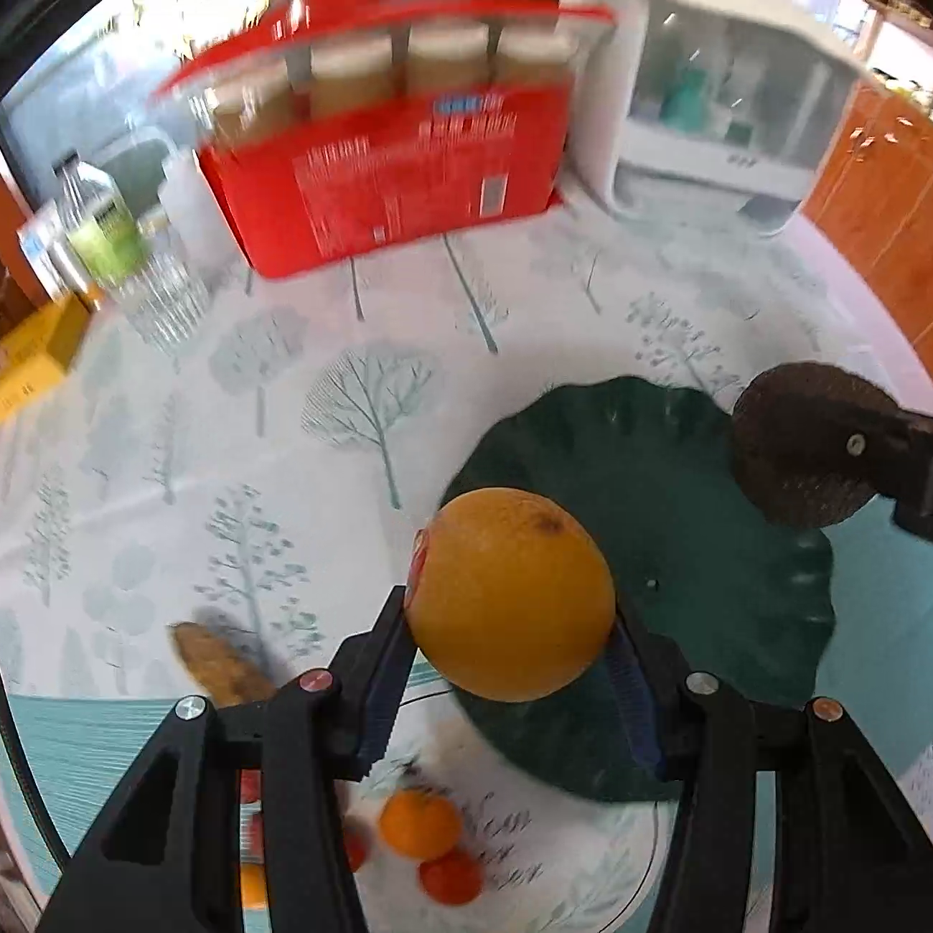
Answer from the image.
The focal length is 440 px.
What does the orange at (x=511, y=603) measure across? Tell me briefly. The orange at (x=511, y=603) measures 2.0 in across.
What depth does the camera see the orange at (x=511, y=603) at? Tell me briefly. The orange at (x=511, y=603) appears at a camera distance of 3.4 in.
